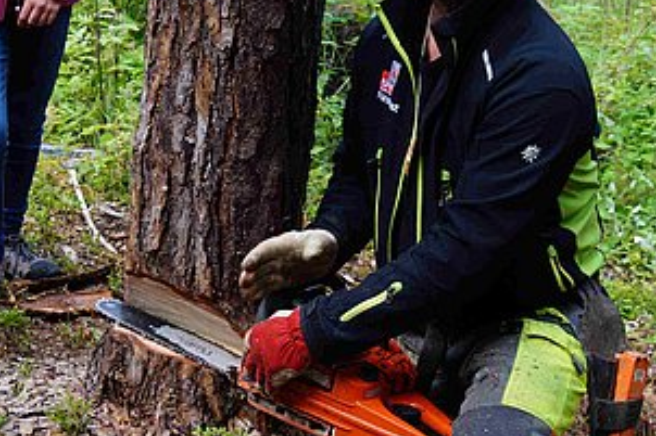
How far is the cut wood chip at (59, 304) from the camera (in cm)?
419.9
